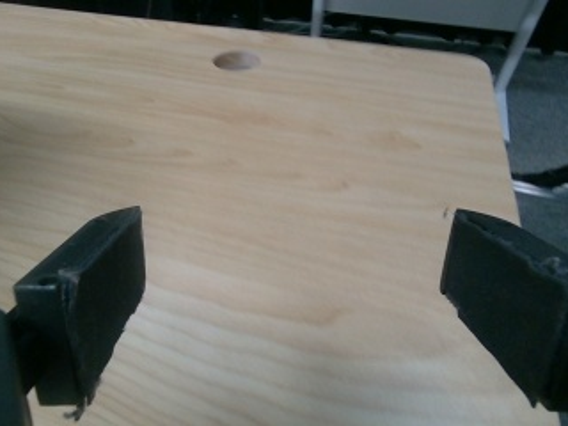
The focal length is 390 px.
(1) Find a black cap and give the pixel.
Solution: I can't answer that: there isn't a black cap in the photo.
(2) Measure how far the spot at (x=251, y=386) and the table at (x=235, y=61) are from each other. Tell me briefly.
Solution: Around 336 millimetres.
